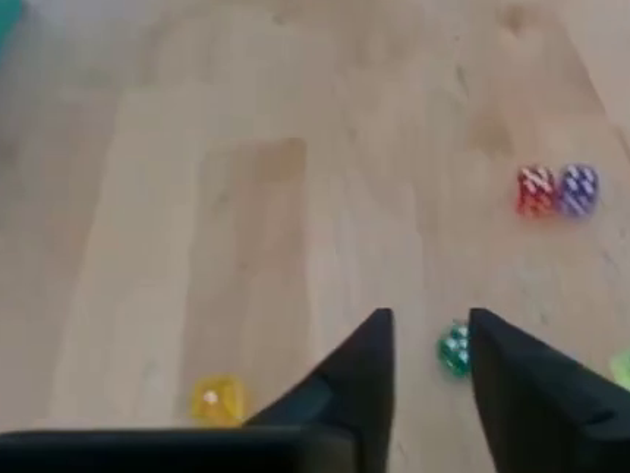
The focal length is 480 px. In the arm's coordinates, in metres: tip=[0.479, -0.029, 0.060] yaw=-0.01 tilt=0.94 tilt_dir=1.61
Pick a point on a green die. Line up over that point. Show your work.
Green die: pixel (454, 349)
Where the gripper would land: (428, 395)
Gap right in the picture ≈ 0.010 m
Gap up in the picture ≈ 0.015 m
Picture right, in the arm's axes = (cos(yaw), sin(yaw)) = (cos(-0.01), sin(-0.01)) = (1.000, -0.010)
Picture up, in the arm's axes = (-sin(yaw), cos(yaw)) = (0.010, 1.000)
Move = gap right × picture right + gap up × picture up = 0.010 × (1.000, -0.010) + 0.015 × (0.010, 1.000) = (0.010, 0.015) m
Goal = tip + move = (0.479, -0.029) + (0.010, 0.015) = (0.489, -0.014) m
Distance to move = √(0.010² + 0.015²) = 0.018 m
Lined up before moving (within 0.02 m)? 0.018 < 0.02, so yes
